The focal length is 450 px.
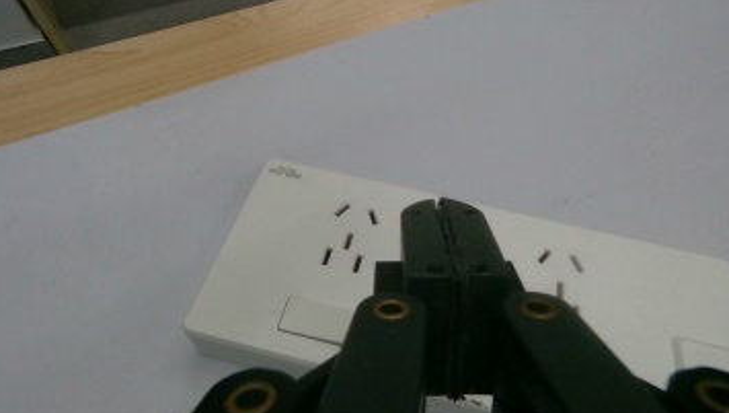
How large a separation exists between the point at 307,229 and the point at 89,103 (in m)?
0.20

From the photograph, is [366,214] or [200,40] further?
[200,40]

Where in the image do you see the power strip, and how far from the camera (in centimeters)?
(615, 282), 17.7 centimeters

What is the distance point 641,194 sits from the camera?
0.23m

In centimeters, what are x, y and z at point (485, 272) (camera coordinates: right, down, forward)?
(2.2, 1.2, 7.9)

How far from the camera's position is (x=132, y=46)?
324 mm

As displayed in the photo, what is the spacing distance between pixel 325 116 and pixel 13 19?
1.26m

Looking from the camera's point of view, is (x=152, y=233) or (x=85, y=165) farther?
(x=85, y=165)

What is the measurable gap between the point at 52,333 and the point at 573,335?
203mm

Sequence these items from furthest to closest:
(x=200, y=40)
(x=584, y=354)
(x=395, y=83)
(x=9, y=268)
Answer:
(x=200, y=40) > (x=395, y=83) > (x=9, y=268) > (x=584, y=354)

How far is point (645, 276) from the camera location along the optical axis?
7.04 inches

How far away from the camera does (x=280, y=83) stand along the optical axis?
0.28 m

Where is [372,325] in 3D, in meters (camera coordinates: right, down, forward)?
(0.001, 0.018, 0.069)

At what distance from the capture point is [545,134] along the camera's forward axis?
0.26 meters

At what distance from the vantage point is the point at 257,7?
35.6cm

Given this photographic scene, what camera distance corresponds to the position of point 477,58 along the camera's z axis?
297 mm

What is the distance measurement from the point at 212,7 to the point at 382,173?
1.35 metres

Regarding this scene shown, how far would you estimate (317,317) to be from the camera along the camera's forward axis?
0.543ft
